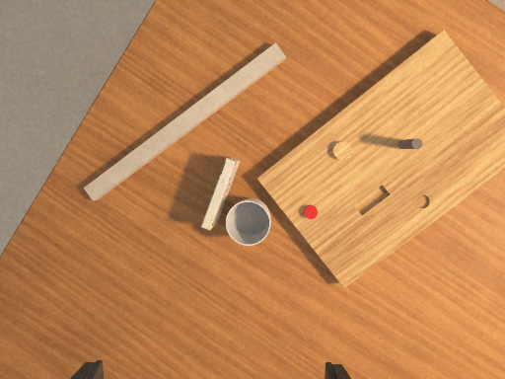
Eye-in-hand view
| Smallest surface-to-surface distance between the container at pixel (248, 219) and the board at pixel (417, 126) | 0.9 centimeters |
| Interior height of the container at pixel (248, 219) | 4.0 centimeters |
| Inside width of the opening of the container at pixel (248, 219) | 3.8 centimeters |
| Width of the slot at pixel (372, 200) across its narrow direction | 1.2 centimeters |
